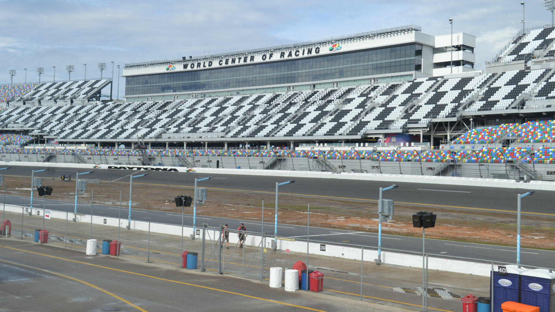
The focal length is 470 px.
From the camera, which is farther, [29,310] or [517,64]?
[517,64]

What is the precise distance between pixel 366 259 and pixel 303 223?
42.2 ft

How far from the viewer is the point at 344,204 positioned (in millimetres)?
44719

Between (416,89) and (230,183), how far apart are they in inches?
1415

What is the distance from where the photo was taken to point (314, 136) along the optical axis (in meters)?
76.5

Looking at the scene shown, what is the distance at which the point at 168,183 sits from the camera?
2539 inches

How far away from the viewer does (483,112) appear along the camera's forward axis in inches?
2489

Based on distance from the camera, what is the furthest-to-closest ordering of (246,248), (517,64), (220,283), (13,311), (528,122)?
(517,64) → (528,122) → (246,248) → (220,283) → (13,311)

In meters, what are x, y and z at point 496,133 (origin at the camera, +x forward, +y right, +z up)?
(59.09, 27.29, 2.85)

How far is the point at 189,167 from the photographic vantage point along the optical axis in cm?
7562

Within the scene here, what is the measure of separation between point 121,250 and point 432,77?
2591 inches

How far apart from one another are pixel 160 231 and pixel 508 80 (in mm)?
57437

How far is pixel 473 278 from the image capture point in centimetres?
1948

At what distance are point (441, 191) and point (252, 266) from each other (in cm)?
3181

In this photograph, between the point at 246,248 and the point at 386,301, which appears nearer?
the point at 386,301

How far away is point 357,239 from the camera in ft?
94.3

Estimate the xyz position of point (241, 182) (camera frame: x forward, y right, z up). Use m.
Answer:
(61.53, -4.71, -3.38)

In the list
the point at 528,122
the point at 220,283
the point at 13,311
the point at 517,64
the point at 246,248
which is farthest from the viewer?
the point at 517,64

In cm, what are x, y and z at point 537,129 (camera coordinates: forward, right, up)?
(5622, 3091, 309)

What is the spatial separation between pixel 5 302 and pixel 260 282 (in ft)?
28.5

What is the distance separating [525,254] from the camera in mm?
24109

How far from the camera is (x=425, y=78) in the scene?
7938cm

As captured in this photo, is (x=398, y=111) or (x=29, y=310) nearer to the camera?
(x=29, y=310)
